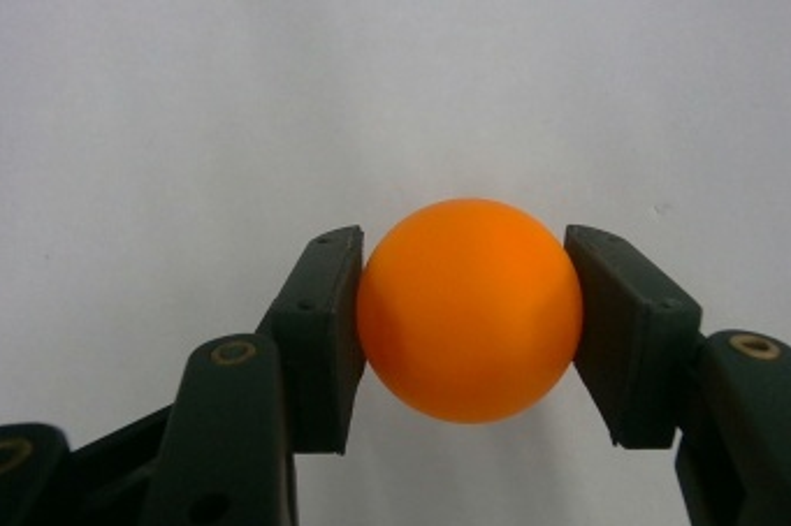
I want to know how far the orange ball is from the camera. -> Approximately 8.7 cm.
I'm curious how wide the orange ball is. -> It's about 4.1 cm across.
